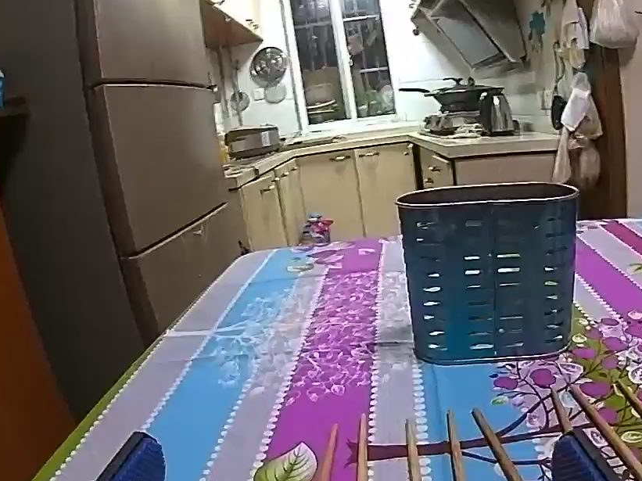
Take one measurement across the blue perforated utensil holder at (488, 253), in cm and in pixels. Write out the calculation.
Actual span ≈ 14.2 cm
Edge pixels: (407, 278), (573, 266)
Span in pixels = √((573 − 407)² + (278 − 266)²) = 166 px
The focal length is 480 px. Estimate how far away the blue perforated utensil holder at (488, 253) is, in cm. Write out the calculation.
Depth = focal length × actual span ÷ span in pixels = 480 × 14.2 ÷ 166 = 41.1 cm
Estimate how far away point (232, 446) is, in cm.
34.9
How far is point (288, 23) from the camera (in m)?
3.255
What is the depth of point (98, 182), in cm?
84.0
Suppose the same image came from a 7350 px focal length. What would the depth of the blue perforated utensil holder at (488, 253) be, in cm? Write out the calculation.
Depth = focal length × actual span ÷ span in pixels = 7350 × 14.2 ÷ 166 = 628.7 cm
